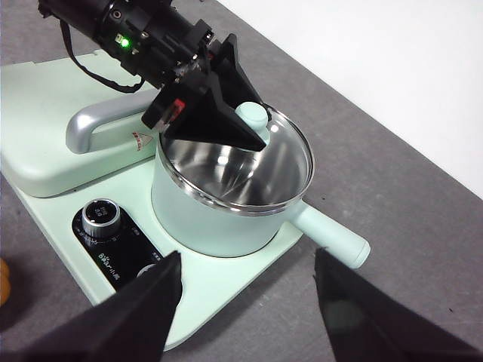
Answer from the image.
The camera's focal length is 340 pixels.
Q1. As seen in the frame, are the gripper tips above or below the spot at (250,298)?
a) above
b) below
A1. a) above

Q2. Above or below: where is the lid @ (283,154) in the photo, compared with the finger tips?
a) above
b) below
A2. a) above

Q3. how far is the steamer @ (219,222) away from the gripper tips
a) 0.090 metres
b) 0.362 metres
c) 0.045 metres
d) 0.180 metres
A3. d) 0.180 metres

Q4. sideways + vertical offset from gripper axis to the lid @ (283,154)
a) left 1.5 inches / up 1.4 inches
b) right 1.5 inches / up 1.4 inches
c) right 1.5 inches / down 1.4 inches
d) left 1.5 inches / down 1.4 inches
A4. c) right 1.5 inches / down 1.4 inches

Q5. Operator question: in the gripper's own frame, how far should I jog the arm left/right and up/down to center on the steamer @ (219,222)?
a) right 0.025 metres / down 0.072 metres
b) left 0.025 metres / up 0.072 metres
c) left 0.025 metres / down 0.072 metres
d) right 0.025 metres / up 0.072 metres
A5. c) left 0.025 metres / down 0.072 metres

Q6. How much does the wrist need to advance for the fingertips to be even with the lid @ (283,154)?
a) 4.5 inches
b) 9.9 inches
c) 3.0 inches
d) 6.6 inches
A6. b) 9.9 inches

